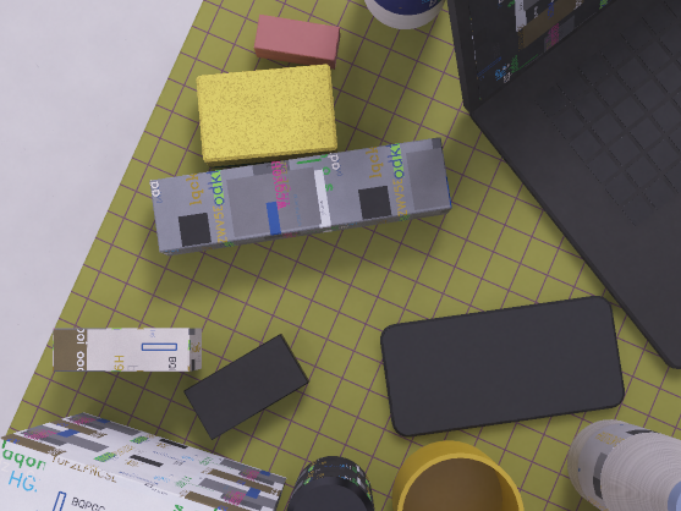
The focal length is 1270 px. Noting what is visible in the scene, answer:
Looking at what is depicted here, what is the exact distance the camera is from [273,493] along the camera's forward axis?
774 millimetres

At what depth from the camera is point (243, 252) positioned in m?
0.88

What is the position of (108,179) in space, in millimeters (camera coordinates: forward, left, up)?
(1623, 297, 98)

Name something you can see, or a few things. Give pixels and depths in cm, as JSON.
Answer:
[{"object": "bottle", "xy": [648, 482], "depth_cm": 69.4}, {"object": "block", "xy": [246, 386], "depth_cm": 84.8}, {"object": "box", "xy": [301, 197], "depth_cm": 83.8}, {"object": "sponge", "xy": [267, 115], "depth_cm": 84.9}]

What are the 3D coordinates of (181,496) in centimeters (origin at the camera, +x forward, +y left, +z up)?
(66.0, 8.2, -12.5)

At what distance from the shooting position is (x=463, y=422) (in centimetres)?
86.2

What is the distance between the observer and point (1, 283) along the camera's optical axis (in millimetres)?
1616

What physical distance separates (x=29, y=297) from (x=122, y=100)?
0.910ft

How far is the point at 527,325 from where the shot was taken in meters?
0.86

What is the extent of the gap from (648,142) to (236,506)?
0.39 m

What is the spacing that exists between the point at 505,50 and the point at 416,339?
203 mm

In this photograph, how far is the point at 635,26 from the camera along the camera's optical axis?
0.87m

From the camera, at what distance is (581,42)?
874 mm

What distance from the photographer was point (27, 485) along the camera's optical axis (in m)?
0.66

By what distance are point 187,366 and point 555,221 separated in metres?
0.27
